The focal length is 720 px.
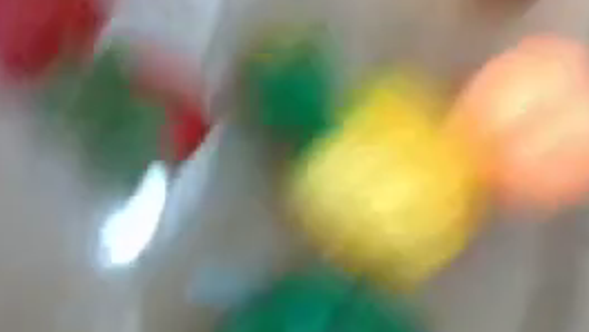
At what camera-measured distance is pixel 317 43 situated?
0.235 meters

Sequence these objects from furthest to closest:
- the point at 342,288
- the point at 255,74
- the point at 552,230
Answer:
the point at 552,230 → the point at 255,74 → the point at 342,288

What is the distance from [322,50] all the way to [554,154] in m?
0.080

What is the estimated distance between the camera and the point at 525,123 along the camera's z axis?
20.9 centimetres

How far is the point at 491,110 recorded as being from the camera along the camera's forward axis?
0.690 feet

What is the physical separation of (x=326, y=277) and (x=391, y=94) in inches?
2.14

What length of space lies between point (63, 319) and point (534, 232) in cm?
16.3

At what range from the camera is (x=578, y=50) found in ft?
0.897

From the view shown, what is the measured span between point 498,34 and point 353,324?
127mm

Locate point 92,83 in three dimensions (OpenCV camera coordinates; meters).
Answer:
(-0.053, -0.021, 0.210)

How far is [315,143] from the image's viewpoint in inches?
7.79

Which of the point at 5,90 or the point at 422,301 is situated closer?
the point at 5,90

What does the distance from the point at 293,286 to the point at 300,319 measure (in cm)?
1.7

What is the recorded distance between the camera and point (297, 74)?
0.211 m

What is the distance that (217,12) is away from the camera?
8.83 inches

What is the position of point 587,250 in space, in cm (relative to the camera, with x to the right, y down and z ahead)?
(11.6, 3.3, 27.1)

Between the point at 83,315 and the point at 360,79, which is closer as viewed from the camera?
the point at 83,315

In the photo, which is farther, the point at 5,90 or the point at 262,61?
the point at 262,61

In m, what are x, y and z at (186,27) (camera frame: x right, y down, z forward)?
(-0.030, -0.039, 0.221)

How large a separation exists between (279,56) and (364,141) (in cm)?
4.9

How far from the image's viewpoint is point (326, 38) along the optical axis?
23.6 cm

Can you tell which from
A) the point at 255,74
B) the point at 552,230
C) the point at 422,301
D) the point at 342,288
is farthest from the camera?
the point at 552,230

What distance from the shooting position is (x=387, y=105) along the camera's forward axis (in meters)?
0.198
